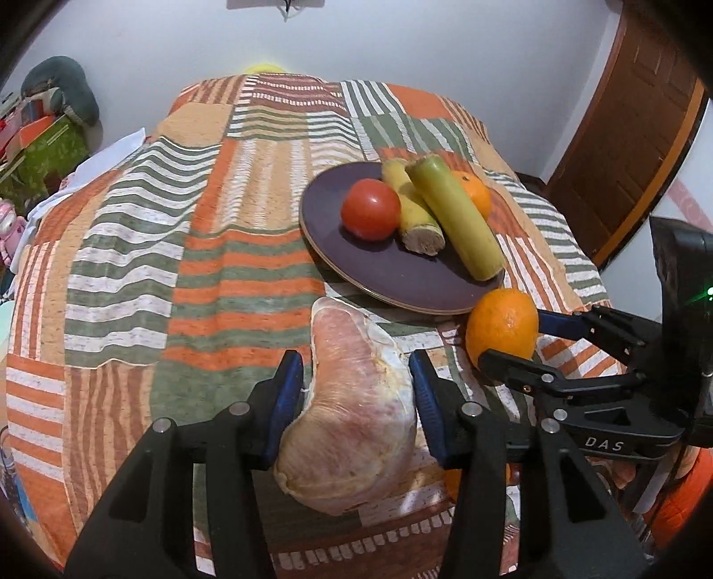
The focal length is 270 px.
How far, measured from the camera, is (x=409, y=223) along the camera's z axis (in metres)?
0.213

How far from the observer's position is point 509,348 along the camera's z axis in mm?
146

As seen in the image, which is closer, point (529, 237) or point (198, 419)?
point (198, 419)

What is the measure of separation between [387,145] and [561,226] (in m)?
0.302

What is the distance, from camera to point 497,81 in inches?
42.38

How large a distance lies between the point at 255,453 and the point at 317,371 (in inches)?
1.91

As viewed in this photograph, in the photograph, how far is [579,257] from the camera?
312 millimetres

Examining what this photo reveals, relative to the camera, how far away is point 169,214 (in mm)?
201

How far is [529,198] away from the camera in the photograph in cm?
36.2

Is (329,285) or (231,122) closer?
(329,285)

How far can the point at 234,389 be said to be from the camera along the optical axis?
0.137 metres

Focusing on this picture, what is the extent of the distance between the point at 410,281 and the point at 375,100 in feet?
1.424

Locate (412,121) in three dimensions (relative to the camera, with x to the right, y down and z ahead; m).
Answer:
(0.097, -0.293, 0.416)

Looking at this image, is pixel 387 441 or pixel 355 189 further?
pixel 355 189

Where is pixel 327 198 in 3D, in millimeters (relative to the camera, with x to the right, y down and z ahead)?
(-27, -78, 234)

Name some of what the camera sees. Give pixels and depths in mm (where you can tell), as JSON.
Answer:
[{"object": "peeled pink pomelo segment", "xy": [352, 401], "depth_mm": 93}, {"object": "striped patchwork cloth", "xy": [178, 267], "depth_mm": 175}, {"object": "wooden door", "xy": [624, 133]}]

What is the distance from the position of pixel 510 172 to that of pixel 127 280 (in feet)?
1.951

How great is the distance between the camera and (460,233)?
7.93 inches
